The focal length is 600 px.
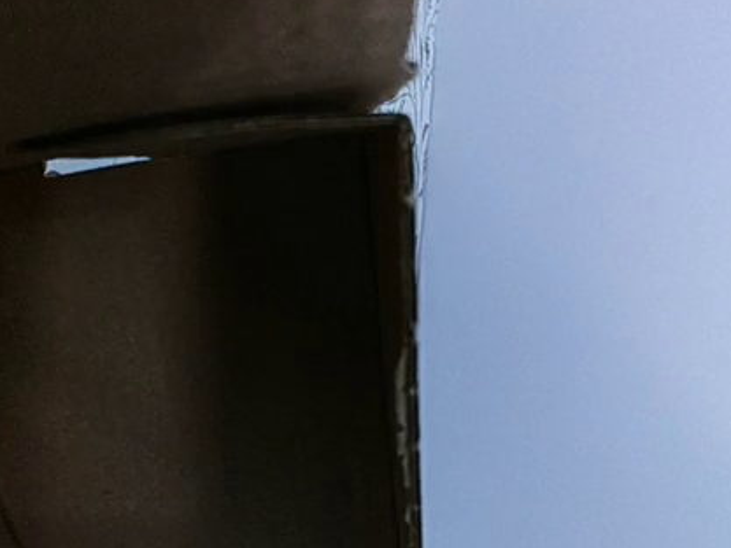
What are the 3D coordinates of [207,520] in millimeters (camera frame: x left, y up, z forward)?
(38, -57, 129)

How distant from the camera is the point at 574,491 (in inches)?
19.61

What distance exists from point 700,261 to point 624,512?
23.9cm

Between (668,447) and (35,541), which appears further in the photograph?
(668,447)

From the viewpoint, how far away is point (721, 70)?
467mm

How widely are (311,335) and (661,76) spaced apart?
0.50m

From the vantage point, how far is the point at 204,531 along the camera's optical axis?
0.13 metres

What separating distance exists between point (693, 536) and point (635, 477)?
0.286ft

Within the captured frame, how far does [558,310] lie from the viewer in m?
0.51

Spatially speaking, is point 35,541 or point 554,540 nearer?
point 35,541

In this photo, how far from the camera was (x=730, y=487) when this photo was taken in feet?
1.48

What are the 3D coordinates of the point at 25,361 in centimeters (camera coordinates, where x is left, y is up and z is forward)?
(7.6, -1.8, 11.8)

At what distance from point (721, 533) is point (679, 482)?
71 millimetres

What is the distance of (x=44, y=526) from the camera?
5.11 inches

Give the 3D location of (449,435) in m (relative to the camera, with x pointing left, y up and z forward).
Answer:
(-0.077, -0.149, 0.537)

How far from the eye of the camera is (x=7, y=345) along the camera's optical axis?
11.7cm

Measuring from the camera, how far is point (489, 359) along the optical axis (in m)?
0.53

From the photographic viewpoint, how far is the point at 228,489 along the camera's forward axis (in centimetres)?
12.7

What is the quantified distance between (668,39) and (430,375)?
1.287 feet

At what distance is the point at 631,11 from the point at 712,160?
0.16 meters
